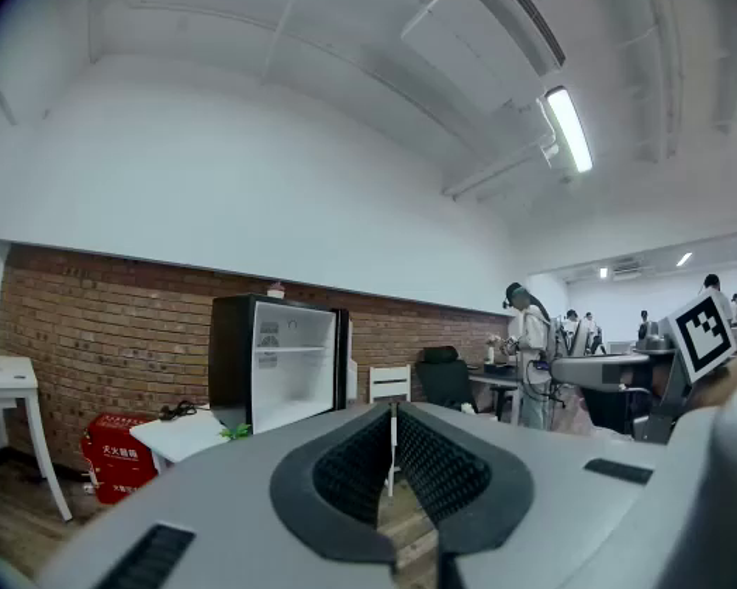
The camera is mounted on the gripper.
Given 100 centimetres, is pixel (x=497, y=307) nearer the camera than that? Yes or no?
no

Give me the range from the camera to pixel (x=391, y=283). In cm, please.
169.4 centimetres

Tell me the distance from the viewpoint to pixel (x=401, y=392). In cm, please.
162.3 centimetres

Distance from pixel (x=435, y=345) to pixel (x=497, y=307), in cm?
131.2 centimetres

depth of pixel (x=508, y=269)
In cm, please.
297.9 centimetres

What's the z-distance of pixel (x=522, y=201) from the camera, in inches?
109.4 inches

